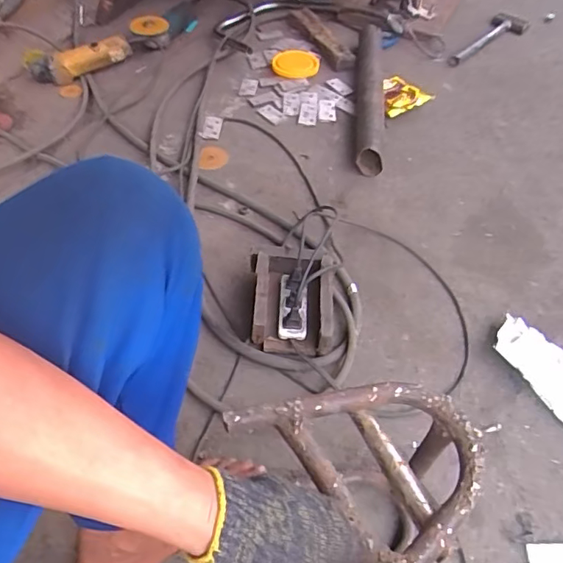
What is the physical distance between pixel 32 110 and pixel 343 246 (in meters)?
0.860

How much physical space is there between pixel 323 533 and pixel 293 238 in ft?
2.038

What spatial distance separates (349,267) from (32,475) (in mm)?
651

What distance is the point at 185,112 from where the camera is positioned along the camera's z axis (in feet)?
3.655

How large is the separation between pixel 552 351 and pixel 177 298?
60.7 centimetres

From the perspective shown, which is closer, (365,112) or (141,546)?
(141,546)

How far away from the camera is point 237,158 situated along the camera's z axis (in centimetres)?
102.0

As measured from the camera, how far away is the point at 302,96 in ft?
3.687

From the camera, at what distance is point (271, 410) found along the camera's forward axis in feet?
1.437

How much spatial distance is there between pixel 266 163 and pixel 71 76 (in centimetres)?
61.9

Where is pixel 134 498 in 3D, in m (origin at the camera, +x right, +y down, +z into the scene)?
(-0.085, 0.126, 0.291)

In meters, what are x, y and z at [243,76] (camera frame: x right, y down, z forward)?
(-0.092, -0.489, 1.196)

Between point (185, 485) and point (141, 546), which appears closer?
point (185, 485)

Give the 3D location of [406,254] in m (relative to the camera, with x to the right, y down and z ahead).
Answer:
(0.219, -0.048, 0.879)

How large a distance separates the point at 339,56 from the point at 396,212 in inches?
18.10

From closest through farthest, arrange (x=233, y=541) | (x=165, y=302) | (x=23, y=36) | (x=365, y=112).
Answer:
(x=233, y=541)
(x=165, y=302)
(x=365, y=112)
(x=23, y=36)

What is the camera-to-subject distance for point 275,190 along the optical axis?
97.9 cm

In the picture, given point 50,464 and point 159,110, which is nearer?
point 50,464

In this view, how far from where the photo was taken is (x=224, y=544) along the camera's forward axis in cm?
30.2

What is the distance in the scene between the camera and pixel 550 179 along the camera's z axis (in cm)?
96.2

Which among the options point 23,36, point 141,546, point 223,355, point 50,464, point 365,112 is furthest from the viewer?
point 23,36

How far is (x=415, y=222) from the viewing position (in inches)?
36.61

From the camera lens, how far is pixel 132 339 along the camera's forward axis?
0.343 m
